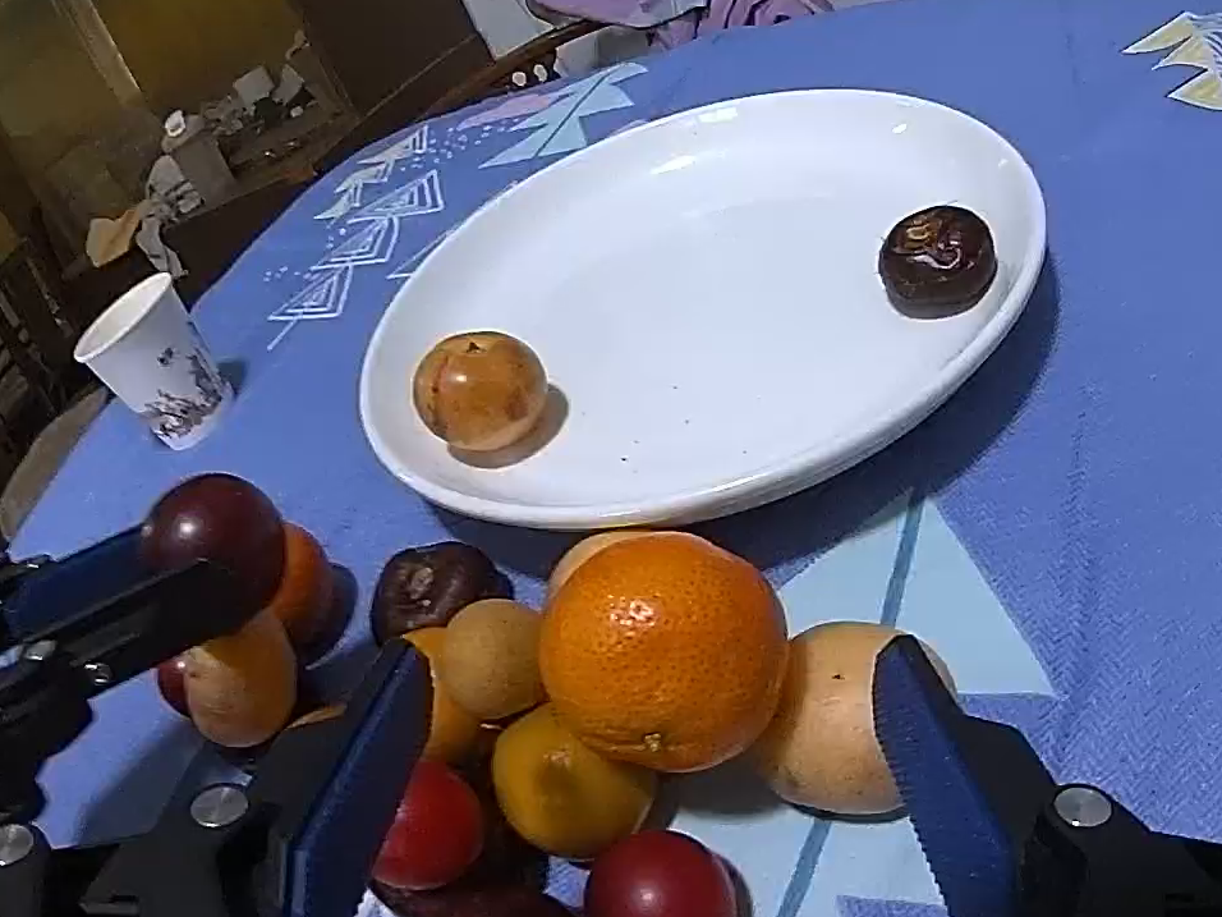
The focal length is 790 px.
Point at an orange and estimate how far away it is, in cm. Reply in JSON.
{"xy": [661, 646], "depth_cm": 12.9}
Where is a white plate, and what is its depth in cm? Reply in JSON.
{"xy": [689, 276], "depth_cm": 31.0}
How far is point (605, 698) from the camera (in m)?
0.132
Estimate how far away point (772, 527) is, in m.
0.219
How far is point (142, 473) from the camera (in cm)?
39.4
